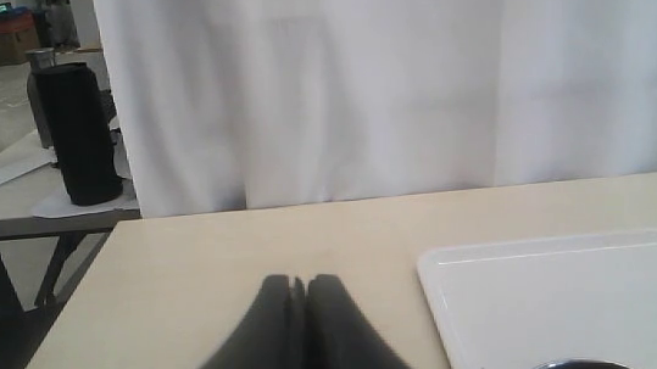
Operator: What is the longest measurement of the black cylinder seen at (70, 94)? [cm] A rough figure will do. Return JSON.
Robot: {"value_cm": 20}
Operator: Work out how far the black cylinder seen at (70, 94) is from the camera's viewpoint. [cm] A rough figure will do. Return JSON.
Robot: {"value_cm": 82}
